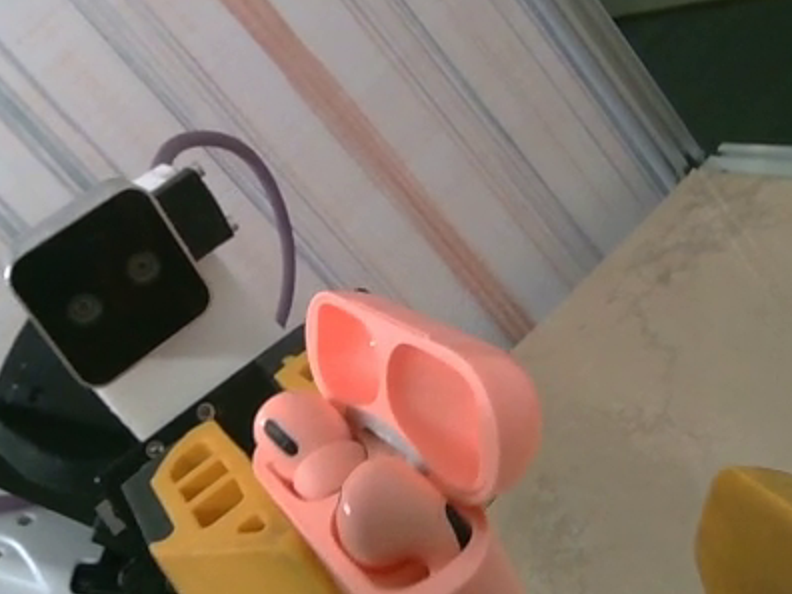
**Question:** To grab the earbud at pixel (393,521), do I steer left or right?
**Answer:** To grasp the earbud at pixel (393,521), the jaws have to slide right.

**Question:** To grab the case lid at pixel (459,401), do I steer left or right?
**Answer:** To grasp the case lid at pixel (459,401), the jaws have to slide right.

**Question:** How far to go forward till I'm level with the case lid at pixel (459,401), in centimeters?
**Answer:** Along where the gripper points, the separation between its tips and the case lid at pixel (459,401) is 1.6 cm.

